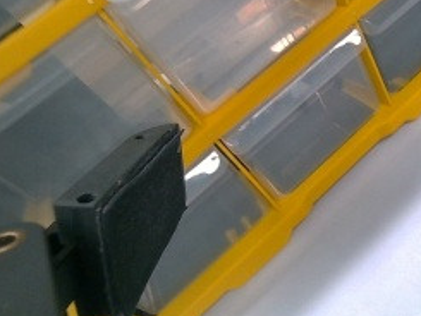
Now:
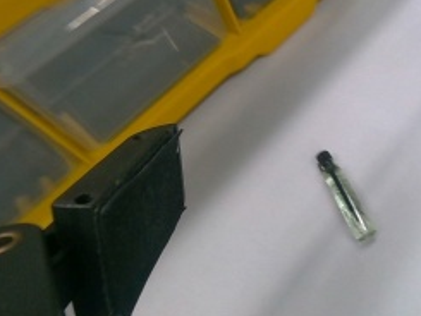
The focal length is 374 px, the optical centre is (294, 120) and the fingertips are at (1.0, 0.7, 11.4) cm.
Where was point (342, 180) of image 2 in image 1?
out of view
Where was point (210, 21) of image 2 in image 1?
[367, 96]
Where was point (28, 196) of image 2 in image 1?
[235, 230]
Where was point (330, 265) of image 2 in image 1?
out of view
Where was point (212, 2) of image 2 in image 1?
[368, 81]
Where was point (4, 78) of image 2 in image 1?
[239, 149]
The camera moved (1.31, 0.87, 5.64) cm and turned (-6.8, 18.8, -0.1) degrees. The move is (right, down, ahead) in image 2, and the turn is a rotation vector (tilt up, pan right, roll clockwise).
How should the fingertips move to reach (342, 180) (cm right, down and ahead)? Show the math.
Match in image 1: out of view, so can't triangulate
Depth ≈ 19.8 cm
Right of the camera = (x - centre x) × depth / focal length = (342 - 294) × 19.8 / 374 = 2.5 cm
Down from the camera = (y - centre y) × depth / focal length = (180 - 120) × 19.8 / 374 = 3.2 cm
From the fingertips = (right, down, depth) - fingertips = (2.5, 3.2, 19.8) - (1.0, 0.7, 11.4) = (1.5, 2.5, 8.4) cm
Would the fingertips close on that exact spot? no
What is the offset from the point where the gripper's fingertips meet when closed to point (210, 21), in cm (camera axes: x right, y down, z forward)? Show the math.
Match in image 1: (367, 96)
Lens distortion: small
Corrected for the turn = (367, 96) rotated by (6.8, -18.8, 0.1) degrees = (243, 51)
Shift in x = 243 - 210 = 33 px
Pixels from centre = 243 - 294 = -51 px
Depth = (focal length × move right - pixels from centre × move ahead) / shift = (374 × 1.31 - (-51) × 5.64) / 33 = (489.94 - (-287.64)) / 33 = 777.58 / 33 = 23.6 cm
Right of the camera = (x - centre x) × depth / focal length = (210 - 294) × 23.6 / 374 = -5.3 cm
Down from the camera = (y - centre y) × depth / focal length = (21 - 120) × 23.6 / 374 = -6.2 cm
From the fingertips = (right, down, depth) - fingertips = (-5.3, -6.2, 23.6) - (1.0, 0.7, 11.4) = (-6.3, -6.9, 12.2) cm
Would the fingertips close on that exact spot? no
